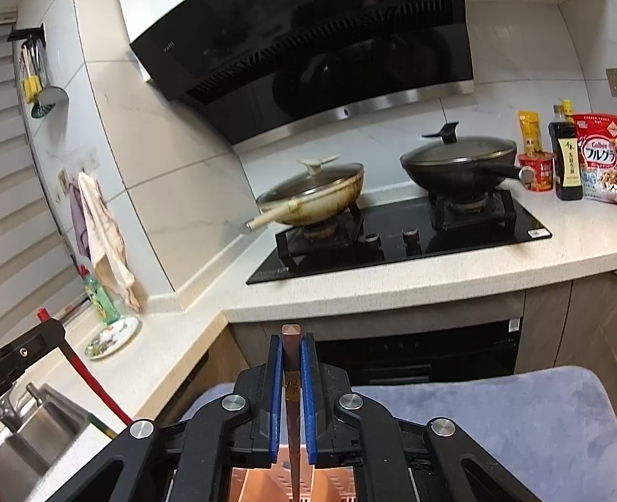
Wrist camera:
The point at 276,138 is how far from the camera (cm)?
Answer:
About 101.1 cm
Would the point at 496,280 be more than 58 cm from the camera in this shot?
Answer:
Nope
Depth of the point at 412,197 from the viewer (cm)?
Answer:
About 97.7 cm
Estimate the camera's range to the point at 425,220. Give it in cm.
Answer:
About 76.2 cm
